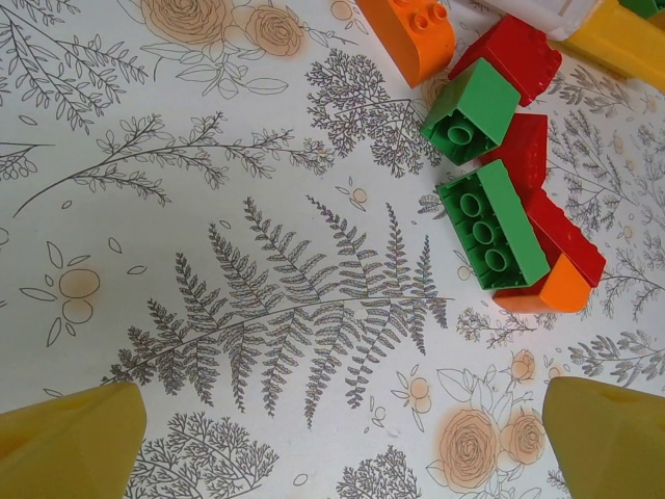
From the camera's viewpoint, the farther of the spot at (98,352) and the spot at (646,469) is the spot at (98,352).
